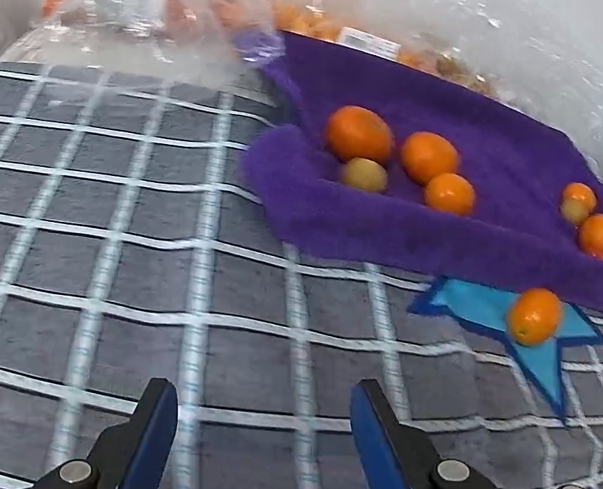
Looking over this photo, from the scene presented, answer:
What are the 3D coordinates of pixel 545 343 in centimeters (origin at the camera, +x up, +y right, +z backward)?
(-5.6, 14.8, -22.3)

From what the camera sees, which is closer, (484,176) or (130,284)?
(130,284)

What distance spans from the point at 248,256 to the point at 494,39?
422 millimetres

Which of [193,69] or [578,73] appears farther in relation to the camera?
[578,73]

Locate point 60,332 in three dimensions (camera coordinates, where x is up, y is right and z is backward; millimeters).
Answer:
(-32, -91, -141)

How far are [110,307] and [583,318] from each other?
29.2 cm

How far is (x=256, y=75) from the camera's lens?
28.9 centimetres

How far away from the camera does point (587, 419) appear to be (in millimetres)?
190

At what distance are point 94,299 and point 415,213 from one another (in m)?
0.147

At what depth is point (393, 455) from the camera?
0.260 feet

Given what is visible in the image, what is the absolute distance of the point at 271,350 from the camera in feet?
0.538

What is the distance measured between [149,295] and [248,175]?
7.5cm

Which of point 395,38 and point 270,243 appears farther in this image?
point 395,38

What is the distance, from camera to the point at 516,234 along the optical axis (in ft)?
0.712

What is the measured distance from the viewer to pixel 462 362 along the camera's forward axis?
0.624 feet

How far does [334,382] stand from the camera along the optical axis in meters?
0.164

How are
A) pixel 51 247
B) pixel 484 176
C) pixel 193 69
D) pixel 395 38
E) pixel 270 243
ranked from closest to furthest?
1. pixel 51 247
2. pixel 270 243
3. pixel 193 69
4. pixel 484 176
5. pixel 395 38

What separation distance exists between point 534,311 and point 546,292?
1.7cm

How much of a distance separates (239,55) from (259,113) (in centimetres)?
5.5

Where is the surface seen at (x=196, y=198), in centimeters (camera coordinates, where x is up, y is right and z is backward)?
(2.3, -5.2, -20.9)

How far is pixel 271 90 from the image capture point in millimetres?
304

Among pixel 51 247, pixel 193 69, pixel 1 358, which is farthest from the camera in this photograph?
pixel 193 69

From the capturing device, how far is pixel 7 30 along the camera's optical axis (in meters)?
0.376
